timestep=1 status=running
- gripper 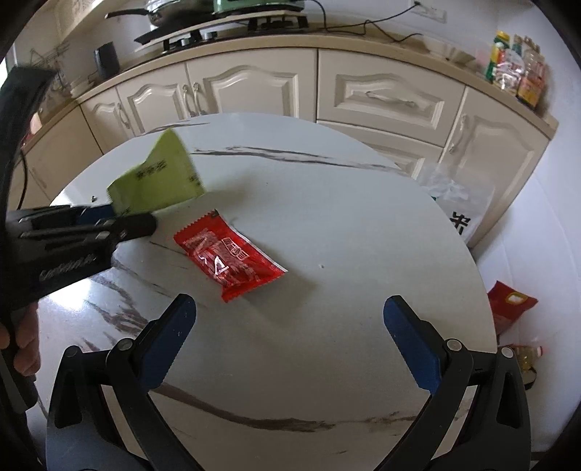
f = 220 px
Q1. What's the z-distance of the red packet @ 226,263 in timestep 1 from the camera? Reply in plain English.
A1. Approximately 133 mm.

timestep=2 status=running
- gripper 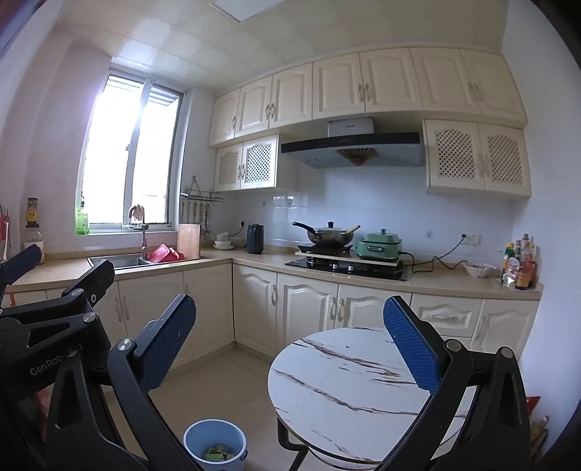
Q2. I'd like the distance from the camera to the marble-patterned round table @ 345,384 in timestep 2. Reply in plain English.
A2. 426 mm or so.

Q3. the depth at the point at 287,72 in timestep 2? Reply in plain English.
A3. 1445 mm.

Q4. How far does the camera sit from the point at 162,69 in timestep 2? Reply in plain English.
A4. Estimated at 1317 mm.

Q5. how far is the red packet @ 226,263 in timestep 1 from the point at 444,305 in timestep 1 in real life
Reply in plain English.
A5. Just about 141 mm.

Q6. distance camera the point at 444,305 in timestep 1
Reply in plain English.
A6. Somewhere near 113 mm.

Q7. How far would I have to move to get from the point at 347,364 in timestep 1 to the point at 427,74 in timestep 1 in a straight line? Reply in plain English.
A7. Around 614 mm.

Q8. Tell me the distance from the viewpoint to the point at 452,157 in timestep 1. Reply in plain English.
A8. Depth: 519 mm.

